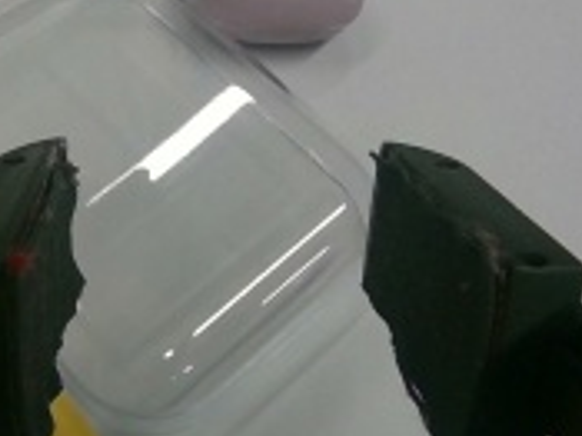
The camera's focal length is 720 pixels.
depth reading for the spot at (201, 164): 211 mm
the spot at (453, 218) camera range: 87 mm
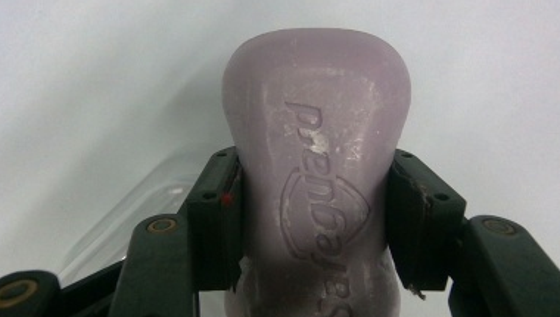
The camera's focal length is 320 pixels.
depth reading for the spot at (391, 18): 143 mm
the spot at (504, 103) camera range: 144 mm
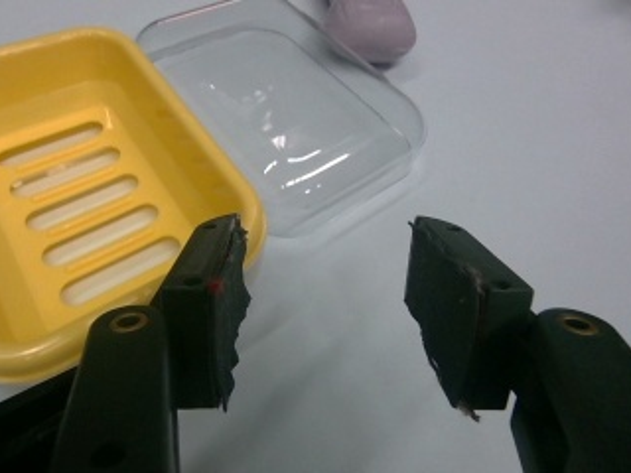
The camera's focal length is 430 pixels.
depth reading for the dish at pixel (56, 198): 157 mm
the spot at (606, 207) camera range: 215 mm
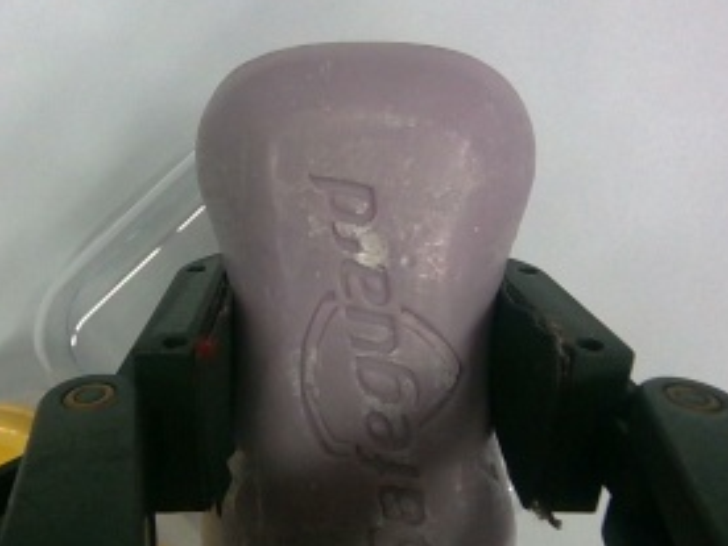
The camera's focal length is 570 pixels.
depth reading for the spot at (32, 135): 163 mm
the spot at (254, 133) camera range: 66 mm
